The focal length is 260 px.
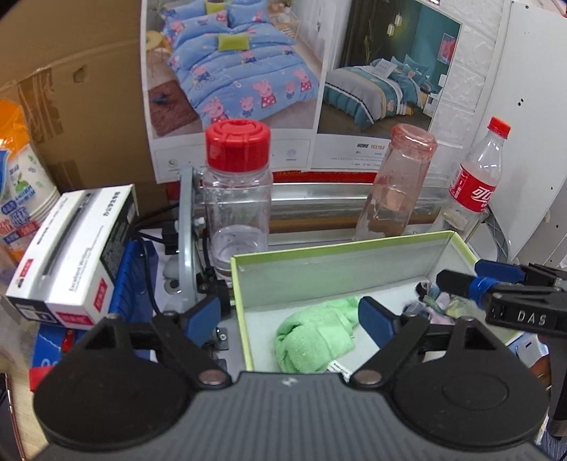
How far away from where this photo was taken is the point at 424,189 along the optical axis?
348 millimetres

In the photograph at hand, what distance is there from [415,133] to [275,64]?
167mm

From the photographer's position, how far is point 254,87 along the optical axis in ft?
0.848

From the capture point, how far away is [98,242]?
0.581 feet

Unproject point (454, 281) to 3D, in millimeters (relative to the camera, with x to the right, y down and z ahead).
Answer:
(125, 34, 174)

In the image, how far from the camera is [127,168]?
29.1 cm

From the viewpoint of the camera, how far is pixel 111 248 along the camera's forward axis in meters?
0.193

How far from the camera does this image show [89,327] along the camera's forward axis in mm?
152

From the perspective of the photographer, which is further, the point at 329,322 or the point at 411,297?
the point at 411,297

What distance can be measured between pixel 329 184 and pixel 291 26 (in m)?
0.192

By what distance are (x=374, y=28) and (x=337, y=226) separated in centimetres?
26.7

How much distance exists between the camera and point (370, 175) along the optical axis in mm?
400

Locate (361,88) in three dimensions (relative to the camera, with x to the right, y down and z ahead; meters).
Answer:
(0.088, -0.188, 0.290)

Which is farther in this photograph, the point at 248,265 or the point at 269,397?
the point at 248,265

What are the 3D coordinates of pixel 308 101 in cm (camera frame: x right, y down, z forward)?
(2.0, -16.0, 28.7)

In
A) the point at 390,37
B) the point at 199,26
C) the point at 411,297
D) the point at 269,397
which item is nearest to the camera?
the point at 269,397

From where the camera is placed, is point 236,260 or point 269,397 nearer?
point 269,397

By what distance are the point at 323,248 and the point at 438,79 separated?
309mm

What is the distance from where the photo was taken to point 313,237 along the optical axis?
0.358 m

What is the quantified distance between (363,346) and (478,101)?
0.450 meters

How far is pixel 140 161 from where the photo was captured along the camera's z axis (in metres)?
0.289

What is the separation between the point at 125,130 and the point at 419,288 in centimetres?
42.9

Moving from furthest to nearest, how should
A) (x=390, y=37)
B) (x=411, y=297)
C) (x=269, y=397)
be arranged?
(x=411, y=297) > (x=390, y=37) > (x=269, y=397)
